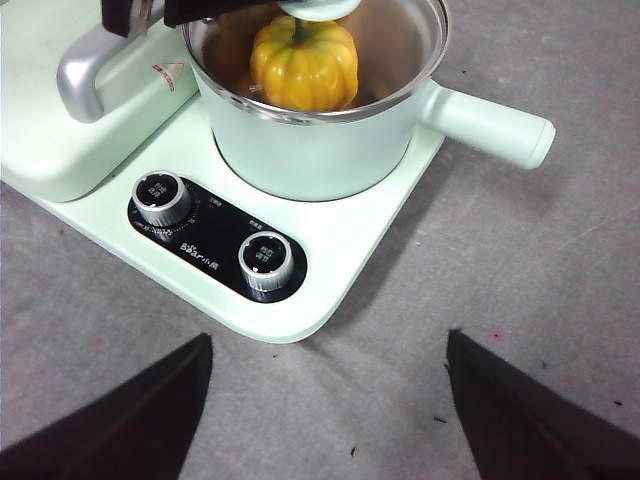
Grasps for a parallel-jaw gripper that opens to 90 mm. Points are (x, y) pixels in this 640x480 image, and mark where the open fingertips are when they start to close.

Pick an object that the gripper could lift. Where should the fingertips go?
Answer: [[141, 171], [192, 237]]

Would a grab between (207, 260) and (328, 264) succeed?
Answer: Yes

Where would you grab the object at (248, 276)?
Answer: [[225, 274], [308, 258]]

